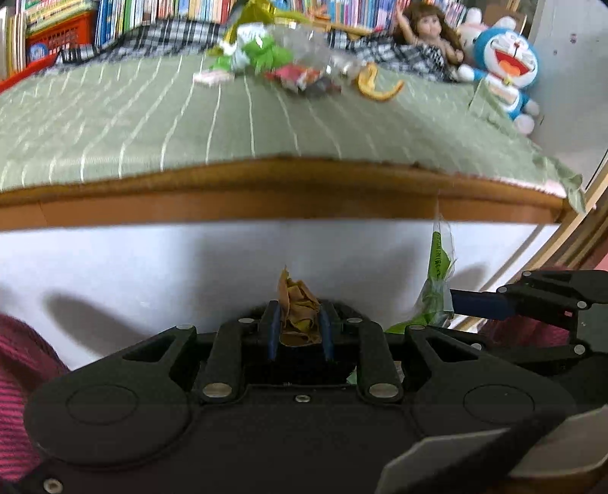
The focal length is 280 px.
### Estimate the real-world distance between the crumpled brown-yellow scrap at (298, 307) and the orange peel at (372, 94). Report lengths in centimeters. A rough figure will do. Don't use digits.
twenty-eight centimetres

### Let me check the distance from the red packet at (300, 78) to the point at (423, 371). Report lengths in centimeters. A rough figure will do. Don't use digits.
twenty-seven centimetres

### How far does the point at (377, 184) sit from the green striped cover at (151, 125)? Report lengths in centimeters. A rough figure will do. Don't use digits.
eighteen centimetres

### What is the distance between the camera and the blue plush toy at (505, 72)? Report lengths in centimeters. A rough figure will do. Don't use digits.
forty-two centimetres

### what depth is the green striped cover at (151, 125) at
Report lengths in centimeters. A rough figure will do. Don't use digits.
eighteen centimetres

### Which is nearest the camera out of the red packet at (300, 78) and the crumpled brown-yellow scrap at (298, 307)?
the crumpled brown-yellow scrap

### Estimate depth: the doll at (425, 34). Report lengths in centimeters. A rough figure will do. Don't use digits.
fifty-three centimetres

